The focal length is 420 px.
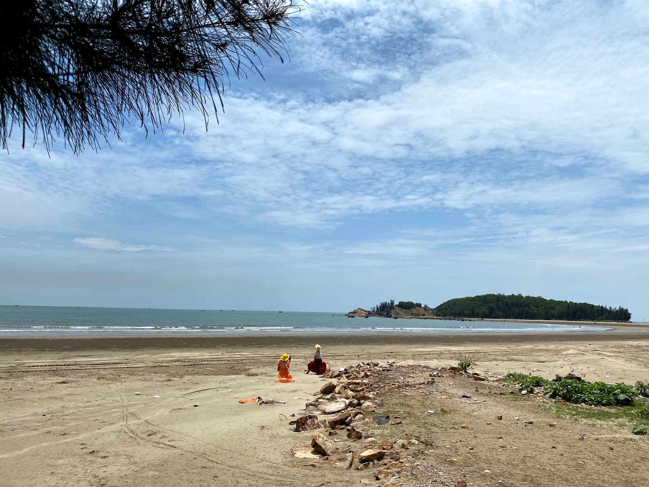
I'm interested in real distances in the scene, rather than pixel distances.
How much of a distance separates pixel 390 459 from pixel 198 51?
14.5 ft

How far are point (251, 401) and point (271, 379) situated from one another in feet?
9.55

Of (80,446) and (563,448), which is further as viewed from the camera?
(80,446)

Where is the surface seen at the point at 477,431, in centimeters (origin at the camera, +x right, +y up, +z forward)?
(195, -239, 534)

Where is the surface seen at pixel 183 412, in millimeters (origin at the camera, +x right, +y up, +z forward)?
(-2551, -3051, 7582)

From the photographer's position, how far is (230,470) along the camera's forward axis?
4820 mm

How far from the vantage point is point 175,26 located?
3217 mm

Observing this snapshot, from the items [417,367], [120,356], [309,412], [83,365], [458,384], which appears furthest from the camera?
[120,356]

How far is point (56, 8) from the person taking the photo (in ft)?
8.90

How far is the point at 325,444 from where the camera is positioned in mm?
5137

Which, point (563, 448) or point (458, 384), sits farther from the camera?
point (458, 384)

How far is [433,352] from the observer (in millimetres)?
19859

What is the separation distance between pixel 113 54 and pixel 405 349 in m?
20.8

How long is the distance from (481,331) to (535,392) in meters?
50.8

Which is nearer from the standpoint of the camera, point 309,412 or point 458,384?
point 309,412

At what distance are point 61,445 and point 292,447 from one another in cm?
321

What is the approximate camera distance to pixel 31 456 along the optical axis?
17.5ft

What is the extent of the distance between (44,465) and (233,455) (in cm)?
224

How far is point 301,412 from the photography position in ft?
23.7

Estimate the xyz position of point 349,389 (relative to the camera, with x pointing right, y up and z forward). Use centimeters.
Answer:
(51, -296, 850)

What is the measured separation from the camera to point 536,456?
4.38 m

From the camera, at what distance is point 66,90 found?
129 inches

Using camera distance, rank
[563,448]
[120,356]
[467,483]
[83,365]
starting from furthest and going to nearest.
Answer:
[120,356] > [83,365] > [563,448] > [467,483]
